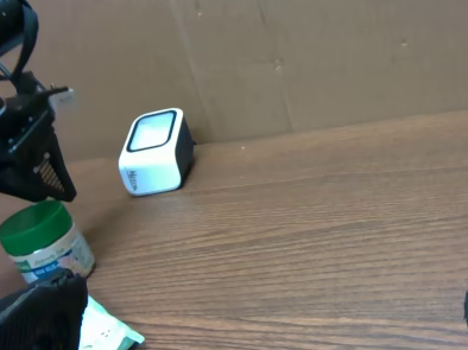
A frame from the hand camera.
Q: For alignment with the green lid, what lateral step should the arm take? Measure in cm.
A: Something like 24.1 centimeters left.
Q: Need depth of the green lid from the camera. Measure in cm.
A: 37.7 centimeters.
